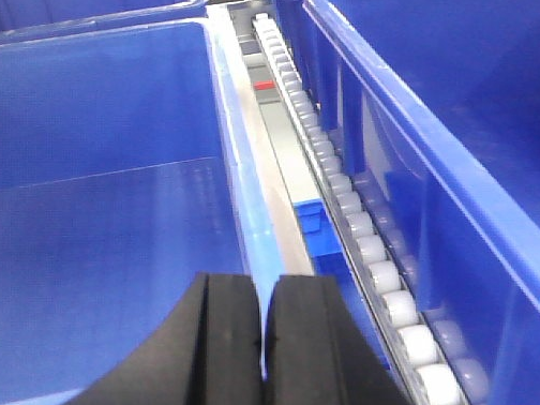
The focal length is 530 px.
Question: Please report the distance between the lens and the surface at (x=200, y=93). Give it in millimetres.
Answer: That's 560 millimetres.

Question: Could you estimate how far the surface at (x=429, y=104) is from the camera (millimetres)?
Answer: About 663 millimetres.

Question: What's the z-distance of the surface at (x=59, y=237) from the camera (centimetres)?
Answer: The depth is 52.4 centimetres.

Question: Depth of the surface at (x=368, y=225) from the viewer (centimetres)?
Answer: The surface at (x=368, y=225) sits about 51.8 centimetres away.

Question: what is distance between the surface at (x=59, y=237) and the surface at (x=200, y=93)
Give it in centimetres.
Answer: I get 20.7 centimetres.

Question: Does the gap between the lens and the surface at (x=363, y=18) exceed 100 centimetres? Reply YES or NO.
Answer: NO.

